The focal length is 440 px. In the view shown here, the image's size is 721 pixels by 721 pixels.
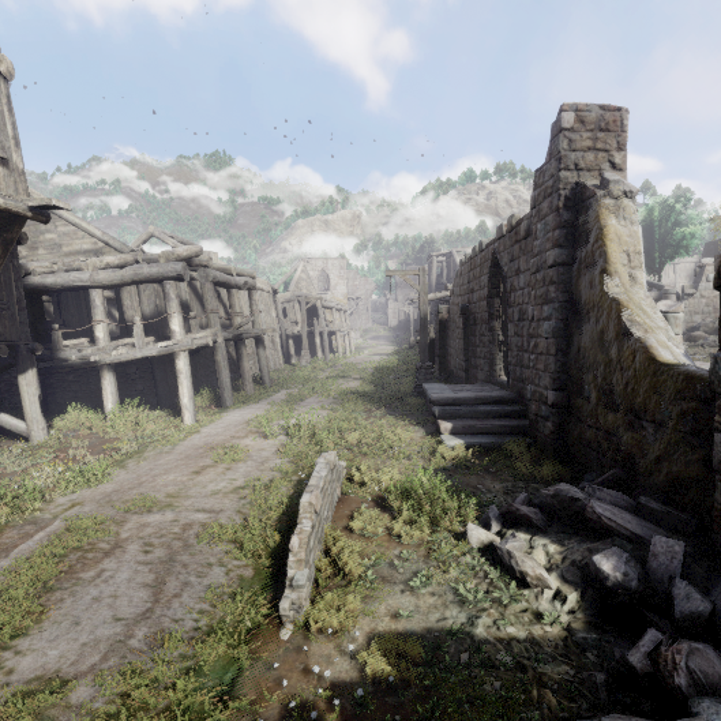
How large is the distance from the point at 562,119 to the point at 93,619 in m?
10.7

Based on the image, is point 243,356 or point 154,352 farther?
point 243,356

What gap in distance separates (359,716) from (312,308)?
3834 cm

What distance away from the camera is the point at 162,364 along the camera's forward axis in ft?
50.9

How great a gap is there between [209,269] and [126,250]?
299 centimetres

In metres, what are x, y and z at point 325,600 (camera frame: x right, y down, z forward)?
(-0.40, 2.74, 4.91)

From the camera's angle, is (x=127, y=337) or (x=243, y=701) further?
(x=127, y=337)

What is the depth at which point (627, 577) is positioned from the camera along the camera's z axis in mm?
4448

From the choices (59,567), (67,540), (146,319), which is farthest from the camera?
(146,319)

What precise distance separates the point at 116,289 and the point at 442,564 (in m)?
17.5

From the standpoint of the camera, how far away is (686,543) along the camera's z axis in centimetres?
496

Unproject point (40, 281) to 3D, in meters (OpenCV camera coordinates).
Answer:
(-9.82, -2.40, 13.49)

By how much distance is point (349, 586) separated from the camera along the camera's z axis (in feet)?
17.6

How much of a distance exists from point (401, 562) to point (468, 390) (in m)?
8.57

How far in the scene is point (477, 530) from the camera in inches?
238

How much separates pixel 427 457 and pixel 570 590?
473 cm

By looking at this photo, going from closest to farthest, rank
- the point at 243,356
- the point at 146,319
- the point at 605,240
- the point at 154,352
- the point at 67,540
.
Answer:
1. the point at 67,540
2. the point at 605,240
3. the point at 154,352
4. the point at 146,319
5. the point at 243,356

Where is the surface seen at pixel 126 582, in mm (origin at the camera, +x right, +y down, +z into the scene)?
(-2863, 2721, 5276)

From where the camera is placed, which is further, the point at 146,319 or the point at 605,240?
the point at 146,319

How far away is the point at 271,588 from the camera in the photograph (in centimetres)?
540

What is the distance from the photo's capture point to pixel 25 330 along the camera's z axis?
1142cm

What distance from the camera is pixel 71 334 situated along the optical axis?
15860 mm

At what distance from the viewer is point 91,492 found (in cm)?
796
